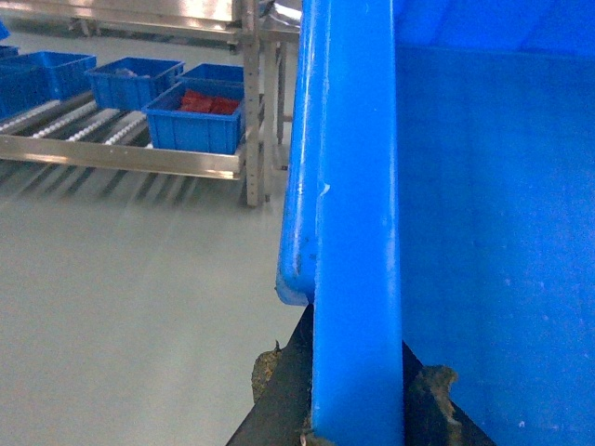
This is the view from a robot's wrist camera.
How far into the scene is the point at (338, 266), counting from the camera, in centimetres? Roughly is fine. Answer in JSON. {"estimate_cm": 7}
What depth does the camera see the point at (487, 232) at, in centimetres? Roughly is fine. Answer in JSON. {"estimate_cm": 24}
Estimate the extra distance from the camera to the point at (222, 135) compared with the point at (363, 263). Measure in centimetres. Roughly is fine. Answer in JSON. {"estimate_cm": 138}
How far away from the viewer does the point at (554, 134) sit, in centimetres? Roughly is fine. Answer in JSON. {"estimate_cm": 26}
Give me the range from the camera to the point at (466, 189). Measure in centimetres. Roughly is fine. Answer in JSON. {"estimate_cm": 25}
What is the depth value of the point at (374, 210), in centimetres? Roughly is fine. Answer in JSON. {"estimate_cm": 7}
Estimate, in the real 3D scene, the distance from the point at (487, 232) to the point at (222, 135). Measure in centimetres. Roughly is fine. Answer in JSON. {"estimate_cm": 134}
